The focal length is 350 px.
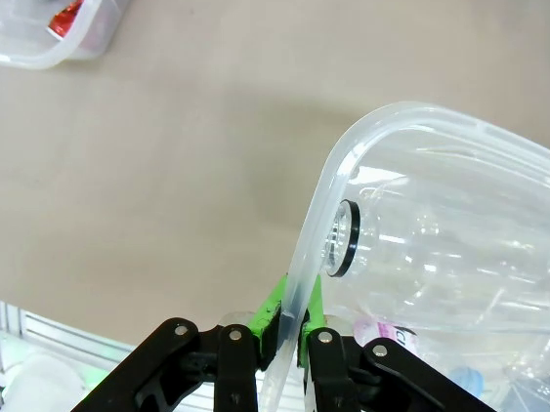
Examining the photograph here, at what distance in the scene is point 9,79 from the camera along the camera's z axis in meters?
0.272

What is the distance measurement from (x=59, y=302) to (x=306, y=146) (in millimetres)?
306

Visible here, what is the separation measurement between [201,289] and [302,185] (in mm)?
140

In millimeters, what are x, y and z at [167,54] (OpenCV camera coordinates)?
(-95, -135, 285)

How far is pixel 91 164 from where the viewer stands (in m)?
0.300

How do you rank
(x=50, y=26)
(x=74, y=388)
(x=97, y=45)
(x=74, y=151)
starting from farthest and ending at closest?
(x=74, y=388) > (x=74, y=151) > (x=97, y=45) > (x=50, y=26)

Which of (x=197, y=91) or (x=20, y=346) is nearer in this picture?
(x=197, y=91)

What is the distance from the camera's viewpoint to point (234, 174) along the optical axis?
0.314 m

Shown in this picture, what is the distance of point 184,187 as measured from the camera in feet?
1.024

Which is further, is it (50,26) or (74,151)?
(74,151)

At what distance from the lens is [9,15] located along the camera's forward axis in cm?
25.5

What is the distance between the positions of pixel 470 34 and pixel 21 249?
52.6 centimetres

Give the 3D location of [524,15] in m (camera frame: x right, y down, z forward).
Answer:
(0.294, -0.226, 0.299)

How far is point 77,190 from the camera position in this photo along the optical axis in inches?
11.95

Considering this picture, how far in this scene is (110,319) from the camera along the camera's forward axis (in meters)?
0.335

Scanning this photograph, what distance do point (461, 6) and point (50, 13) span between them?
0.418 metres

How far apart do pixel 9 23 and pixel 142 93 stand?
0.184 metres

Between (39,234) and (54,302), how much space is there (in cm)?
7.8

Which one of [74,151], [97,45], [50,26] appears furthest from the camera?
[74,151]

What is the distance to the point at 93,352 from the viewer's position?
49.8 centimetres

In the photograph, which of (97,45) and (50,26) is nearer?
(50,26)

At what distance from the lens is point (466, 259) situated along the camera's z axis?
0.228 metres

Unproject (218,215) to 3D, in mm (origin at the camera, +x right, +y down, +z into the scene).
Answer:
(-52, 8, 320)
